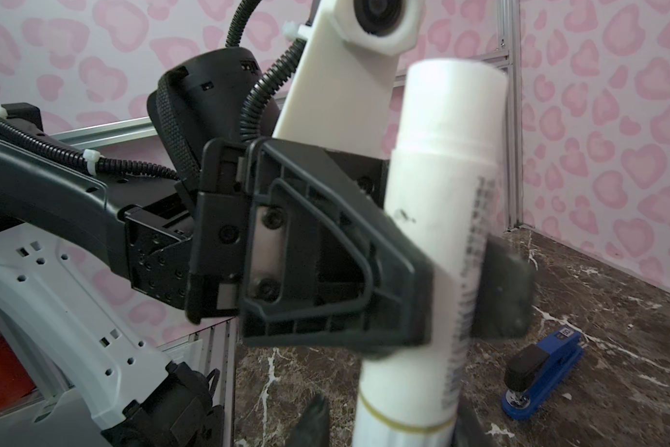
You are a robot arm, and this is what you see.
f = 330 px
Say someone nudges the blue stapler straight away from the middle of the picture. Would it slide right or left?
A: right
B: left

A: right

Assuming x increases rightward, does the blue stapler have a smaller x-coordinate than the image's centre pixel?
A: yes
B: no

B: no

